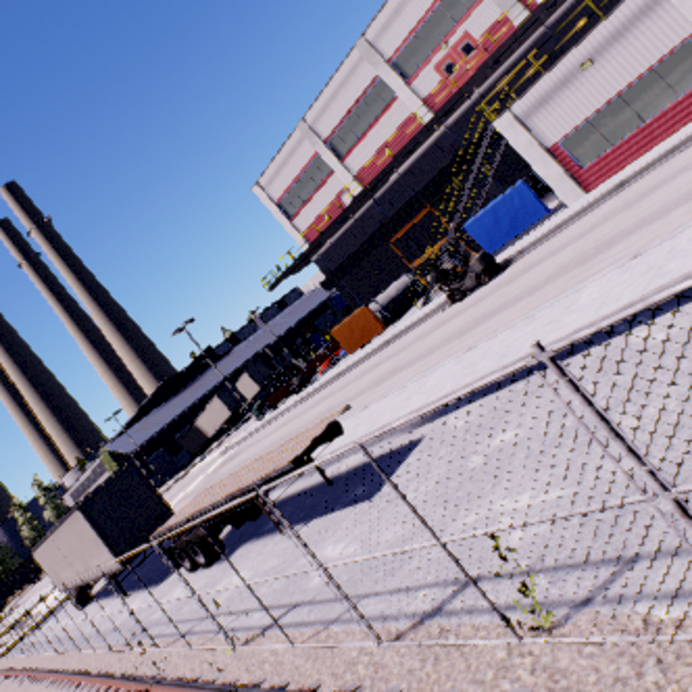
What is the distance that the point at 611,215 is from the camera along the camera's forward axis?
2199 cm

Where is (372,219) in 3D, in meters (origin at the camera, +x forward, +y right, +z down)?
(47.78, 1.62, -9.26)

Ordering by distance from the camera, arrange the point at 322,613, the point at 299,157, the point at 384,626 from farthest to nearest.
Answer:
the point at 299,157 > the point at 322,613 > the point at 384,626

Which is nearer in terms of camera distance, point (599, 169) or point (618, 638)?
point (618, 638)

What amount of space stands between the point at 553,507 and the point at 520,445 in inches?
125

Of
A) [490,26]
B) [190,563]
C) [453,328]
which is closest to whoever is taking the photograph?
[190,563]

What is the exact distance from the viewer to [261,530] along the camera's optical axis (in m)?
19.4

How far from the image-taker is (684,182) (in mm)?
18473

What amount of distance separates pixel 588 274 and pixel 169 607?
1406 centimetres

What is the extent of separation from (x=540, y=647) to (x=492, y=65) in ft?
115

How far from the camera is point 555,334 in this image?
43.4 feet

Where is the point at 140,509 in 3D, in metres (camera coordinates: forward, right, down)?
(24.42, -7.66, 5.90)

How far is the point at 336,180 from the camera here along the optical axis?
156 feet

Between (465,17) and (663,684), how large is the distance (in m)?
37.7

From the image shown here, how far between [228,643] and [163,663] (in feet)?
8.87

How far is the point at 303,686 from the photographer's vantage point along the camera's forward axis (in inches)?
303

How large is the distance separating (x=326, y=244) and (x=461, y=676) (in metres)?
47.1

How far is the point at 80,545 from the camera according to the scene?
26.2 metres

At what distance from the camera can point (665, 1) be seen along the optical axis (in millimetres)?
24156

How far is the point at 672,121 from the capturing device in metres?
26.3

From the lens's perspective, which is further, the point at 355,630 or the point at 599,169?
the point at 599,169

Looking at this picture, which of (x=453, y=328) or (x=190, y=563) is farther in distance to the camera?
(x=453, y=328)

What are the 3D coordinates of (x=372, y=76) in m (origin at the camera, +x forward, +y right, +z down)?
(41.30, 1.50, -17.26)
